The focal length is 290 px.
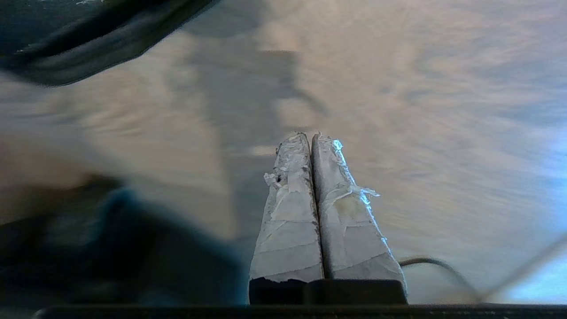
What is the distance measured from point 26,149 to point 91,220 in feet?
0.53

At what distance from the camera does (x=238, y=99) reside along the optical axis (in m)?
0.36

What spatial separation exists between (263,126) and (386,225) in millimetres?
285

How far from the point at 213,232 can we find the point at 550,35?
1.780ft

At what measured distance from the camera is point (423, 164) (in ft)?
1.35

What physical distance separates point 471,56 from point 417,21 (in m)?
0.08

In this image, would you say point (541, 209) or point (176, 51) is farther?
point (541, 209)

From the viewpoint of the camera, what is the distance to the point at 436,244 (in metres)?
0.53

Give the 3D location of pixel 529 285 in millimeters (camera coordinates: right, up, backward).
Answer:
(519, -262, -607)

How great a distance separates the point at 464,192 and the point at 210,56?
0.42 metres

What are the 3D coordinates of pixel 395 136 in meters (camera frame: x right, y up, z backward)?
(0.148, 0.035, -0.384)

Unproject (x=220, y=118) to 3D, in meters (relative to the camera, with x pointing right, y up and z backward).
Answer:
(-0.086, 0.057, -0.377)

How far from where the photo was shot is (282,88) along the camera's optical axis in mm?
348

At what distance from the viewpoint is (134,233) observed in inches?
17.62

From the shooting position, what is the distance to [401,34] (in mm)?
304

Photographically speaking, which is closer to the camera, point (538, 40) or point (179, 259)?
point (538, 40)

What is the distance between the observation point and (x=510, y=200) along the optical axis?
17.78 inches

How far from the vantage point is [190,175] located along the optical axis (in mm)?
444

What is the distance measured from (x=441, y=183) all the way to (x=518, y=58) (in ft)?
0.63

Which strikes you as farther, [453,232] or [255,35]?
[453,232]

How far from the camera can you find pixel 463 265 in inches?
22.46
